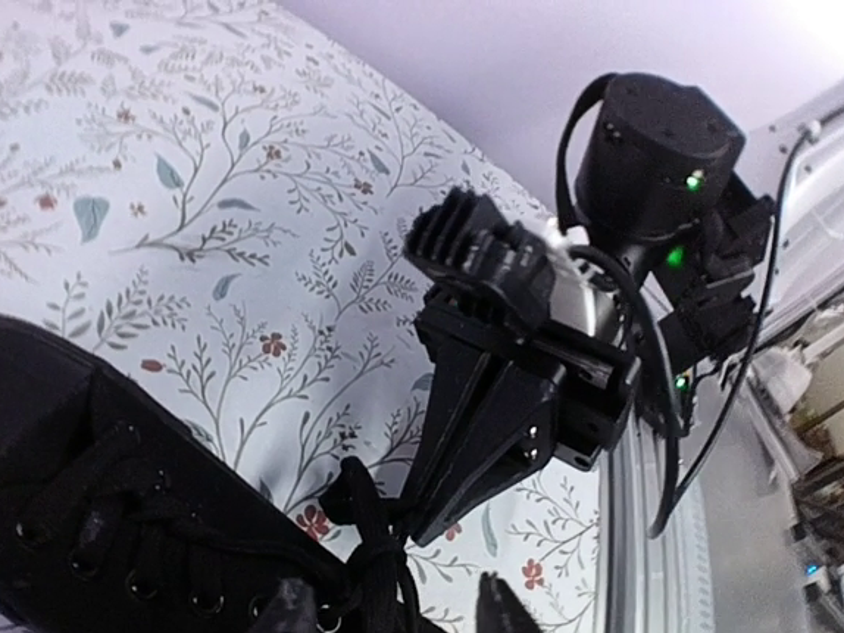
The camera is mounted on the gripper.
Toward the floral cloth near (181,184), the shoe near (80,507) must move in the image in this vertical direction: up.
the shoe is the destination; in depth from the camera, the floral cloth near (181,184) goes closer
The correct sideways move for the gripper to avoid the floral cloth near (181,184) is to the right.
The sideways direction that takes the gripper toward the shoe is left.
